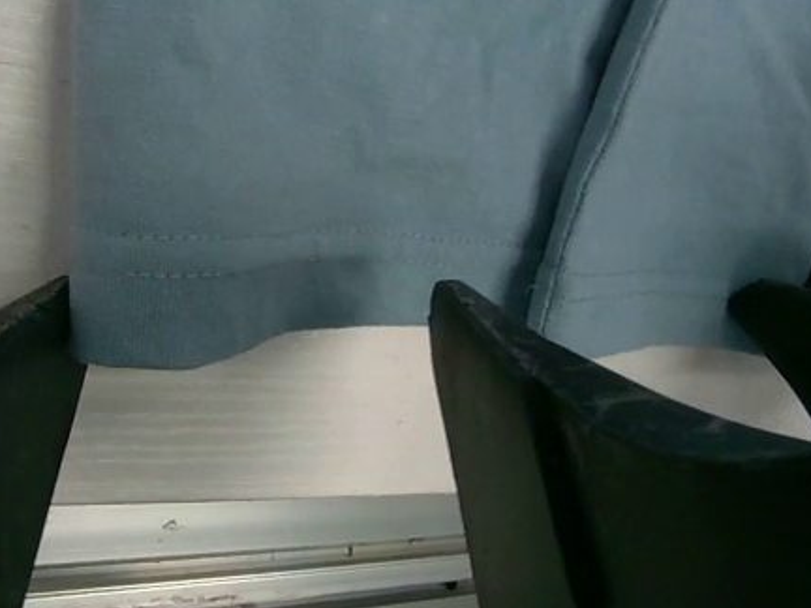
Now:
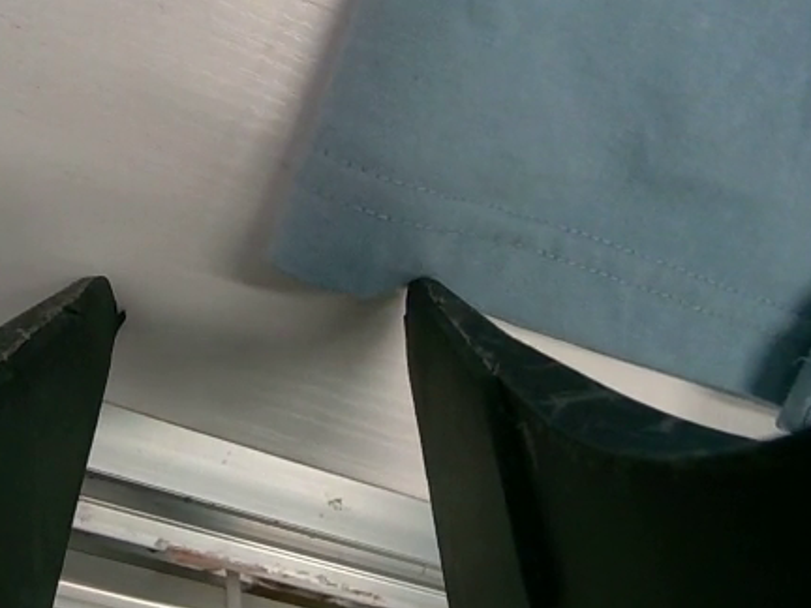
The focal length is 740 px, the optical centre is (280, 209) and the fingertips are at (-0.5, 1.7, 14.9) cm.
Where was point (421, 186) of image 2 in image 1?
[191, 235]
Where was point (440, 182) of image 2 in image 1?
[206, 226]
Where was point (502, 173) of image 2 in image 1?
[254, 199]
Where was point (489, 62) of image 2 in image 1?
[207, 97]
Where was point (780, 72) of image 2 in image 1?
[456, 48]
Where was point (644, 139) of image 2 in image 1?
[359, 132]
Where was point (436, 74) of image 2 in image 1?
[164, 122]
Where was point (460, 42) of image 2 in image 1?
[178, 86]
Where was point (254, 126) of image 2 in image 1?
out of view
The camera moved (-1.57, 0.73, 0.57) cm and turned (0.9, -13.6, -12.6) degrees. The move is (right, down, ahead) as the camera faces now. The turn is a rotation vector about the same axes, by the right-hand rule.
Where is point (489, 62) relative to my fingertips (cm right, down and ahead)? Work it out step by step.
Same point in image 1: (207, 97)
Lens distortion: small
With the camera's turn undone = (207, 97) rotated by (-0.9, 13.6, 12.6) degrees = (407, 114)
Disparity in x = 407 - 489 = -82 px
Pixels from centre = 407 - 280 = 127 px
Depth = (focal length * move right - pixels from centre * move ahead) / disparity = (740 * (-1.57) - 127 * 0.57) / (-82) = (-1161.8 - 72.39) / (-82) = -1234.19 / (-82) = 15.1 cm
Right of the camera = (x - centre x) * depth / focal length = (489 - 280) * 15.1 / 740 = 4.3 cm
Down from the camera = (y - centre y) * depth / focal length = (62 - 209) * 15.1 / 740 = -3.0 cm
Offset = (right, down, depth) - fingertips = (4.3, -3.0, 15.1) - (-0.5, 1.7, 14.9) = (4.8, -4.7, 0.2) cm
Would closing now pinch that exact spot? no
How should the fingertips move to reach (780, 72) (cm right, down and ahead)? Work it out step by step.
Same point in image 1: (456, 48)
Lens distortion: small
With the camera's turn undone = (456, 48) rotated by (-0.9, 13.6, 12.6) degrees = (688, 112)
Disparity in x = 688 - 780 = -92 px
Pixels from centre = 688 - 280 = 408 px
Depth = (focal length * move right - pixels from centre * move ahead) / disparity = (740 * (-1.57) - 408 * 0.57) / (-92) = (-1161.8 - 232.56) / (-92) = -1394.36 / (-92) = 15.2 cm
Right of the camera = (x - centre x) * depth / focal length = (780 - 280) * 15.2 / 740 = 10.3 cm
Down from the camera = (y - centre y) * depth / focal length = (72 - 209) * 15.2 / 740 = -2.8 cm
Offset = (right, down, depth) - fingertips = (10.3, -2.8, 15.2) - (-0.5, 1.7, 14.9) = (10.8, -4.5, 0.3) cm
Would closing now pinch that exact spot? no
